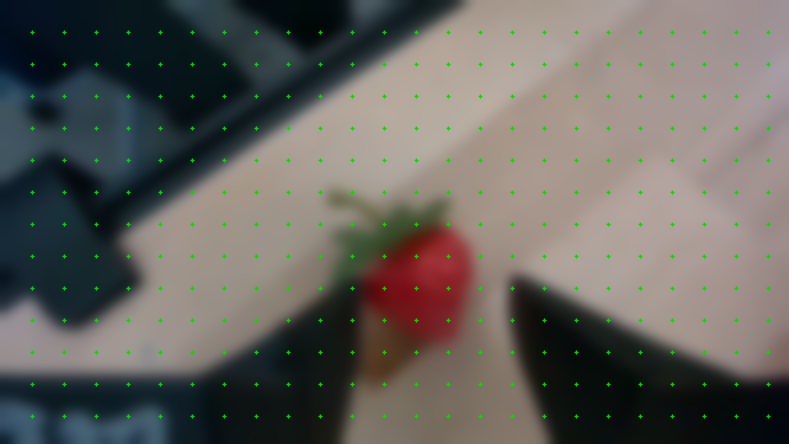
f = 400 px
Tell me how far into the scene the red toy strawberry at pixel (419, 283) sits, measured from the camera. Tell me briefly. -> Looks like 0.11 m.
